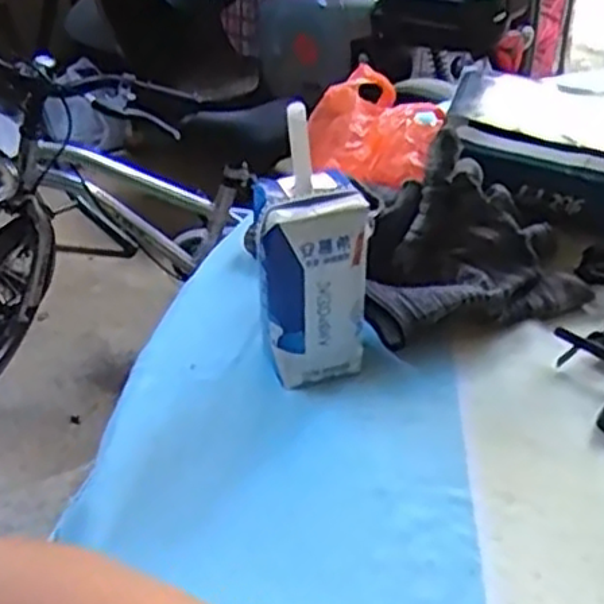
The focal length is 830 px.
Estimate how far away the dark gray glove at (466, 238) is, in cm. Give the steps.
Edges: (433, 139), (594, 296)
Actual span ≈ 12.6 cm
Apparent span = √((594 - 433)² + (296 - 139)²) = 225 px
Distance from the camera = focal length × actual span / apparent span = 830 × 12.6 / 225 = 46.5 cm
